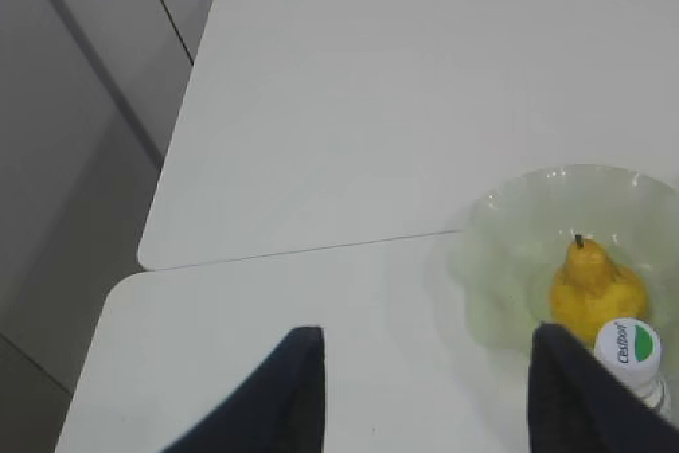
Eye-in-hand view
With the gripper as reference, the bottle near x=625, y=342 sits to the right.
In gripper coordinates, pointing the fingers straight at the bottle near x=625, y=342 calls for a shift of 0.104 meters right and 0.116 meters down.
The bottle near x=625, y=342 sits 0.337 meters from the camera.
